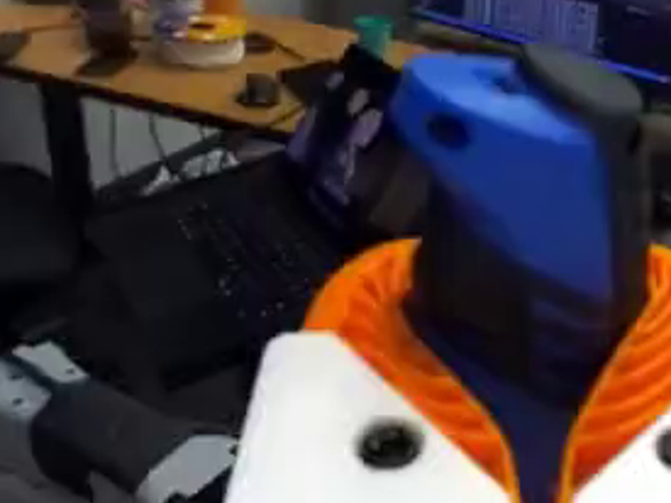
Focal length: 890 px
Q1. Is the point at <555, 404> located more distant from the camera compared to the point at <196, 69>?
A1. nope

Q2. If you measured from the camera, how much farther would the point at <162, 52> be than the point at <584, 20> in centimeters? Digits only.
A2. 52

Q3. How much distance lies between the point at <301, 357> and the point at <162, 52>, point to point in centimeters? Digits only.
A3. 199

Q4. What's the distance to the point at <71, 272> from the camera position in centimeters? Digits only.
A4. 201

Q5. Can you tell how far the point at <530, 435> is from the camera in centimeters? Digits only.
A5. 17

